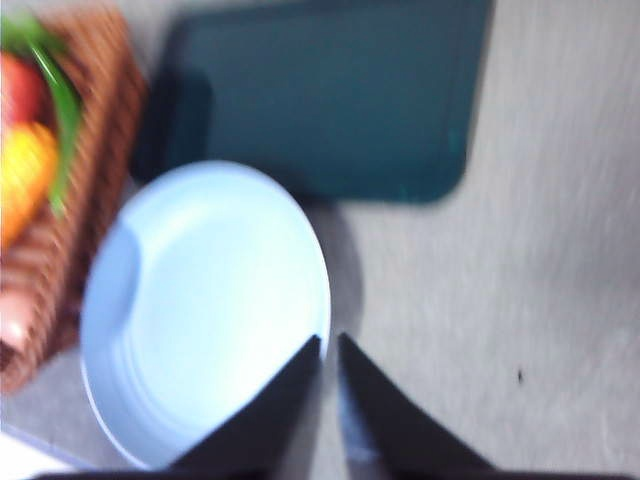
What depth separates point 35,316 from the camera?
0.964 ft

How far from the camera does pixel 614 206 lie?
221mm

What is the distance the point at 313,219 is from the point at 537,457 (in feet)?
0.578

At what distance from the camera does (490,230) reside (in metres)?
0.244

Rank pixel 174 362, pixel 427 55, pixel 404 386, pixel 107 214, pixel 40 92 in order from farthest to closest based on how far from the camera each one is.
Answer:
pixel 40 92, pixel 107 214, pixel 174 362, pixel 427 55, pixel 404 386

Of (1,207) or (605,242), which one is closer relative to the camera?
(605,242)

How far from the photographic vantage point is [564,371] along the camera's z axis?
0.709 feet

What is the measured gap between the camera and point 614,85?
23.3cm

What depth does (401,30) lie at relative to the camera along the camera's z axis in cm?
28.7

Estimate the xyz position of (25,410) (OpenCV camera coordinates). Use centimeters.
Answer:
(-24.8, 14.0, 37.0)

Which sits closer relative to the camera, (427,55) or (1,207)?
(427,55)

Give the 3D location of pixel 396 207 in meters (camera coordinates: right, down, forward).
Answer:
(0.040, -0.019, 0.268)

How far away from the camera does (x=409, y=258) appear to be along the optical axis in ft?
0.852

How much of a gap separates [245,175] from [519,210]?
17.4 cm

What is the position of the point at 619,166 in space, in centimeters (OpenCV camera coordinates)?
(14.3, -3.6, 22.4)

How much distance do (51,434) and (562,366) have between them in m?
0.364

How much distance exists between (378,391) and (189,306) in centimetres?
24.8

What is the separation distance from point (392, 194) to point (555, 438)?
14.8 centimetres

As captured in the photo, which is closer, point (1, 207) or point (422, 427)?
point (422, 427)

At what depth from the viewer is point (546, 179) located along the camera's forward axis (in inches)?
9.33

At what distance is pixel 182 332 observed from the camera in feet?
1.019

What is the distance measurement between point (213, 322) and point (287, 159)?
120 millimetres

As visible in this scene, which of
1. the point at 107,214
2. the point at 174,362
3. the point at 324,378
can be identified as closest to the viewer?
the point at 324,378
